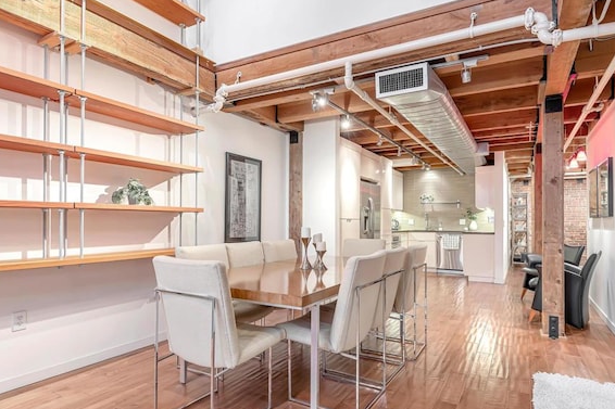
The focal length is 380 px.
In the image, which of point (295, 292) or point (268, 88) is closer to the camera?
point (295, 292)

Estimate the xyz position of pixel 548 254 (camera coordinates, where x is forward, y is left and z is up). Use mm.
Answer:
(3669, -2333, -485)

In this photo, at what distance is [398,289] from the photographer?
3083 mm

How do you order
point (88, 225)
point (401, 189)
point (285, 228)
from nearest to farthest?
point (88, 225)
point (285, 228)
point (401, 189)

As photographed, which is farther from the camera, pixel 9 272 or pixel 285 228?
pixel 285 228

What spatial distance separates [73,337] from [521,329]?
4200 millimetres

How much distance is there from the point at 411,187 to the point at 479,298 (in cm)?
452

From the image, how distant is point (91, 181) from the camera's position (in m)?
3.10

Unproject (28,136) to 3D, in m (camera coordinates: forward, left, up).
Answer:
(2.71, 1.96, 0.48)

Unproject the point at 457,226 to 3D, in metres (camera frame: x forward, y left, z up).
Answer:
(9.11, -3.61, -0.52)

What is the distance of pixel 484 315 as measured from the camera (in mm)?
4596

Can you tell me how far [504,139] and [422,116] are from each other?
3514mm

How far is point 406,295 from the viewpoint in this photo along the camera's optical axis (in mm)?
3104

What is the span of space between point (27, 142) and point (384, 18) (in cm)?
266

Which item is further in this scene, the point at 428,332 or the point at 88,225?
the point at 428,332

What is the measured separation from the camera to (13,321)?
8.60ft

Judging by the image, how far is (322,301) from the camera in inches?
85.8

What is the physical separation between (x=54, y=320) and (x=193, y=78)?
2398 mm

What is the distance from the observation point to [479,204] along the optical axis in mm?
7271

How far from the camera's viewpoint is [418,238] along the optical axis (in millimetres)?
8345

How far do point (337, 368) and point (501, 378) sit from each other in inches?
47.4

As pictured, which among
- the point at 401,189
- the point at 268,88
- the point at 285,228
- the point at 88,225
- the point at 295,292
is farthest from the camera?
the point at 401,189

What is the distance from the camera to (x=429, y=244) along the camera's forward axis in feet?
26.9
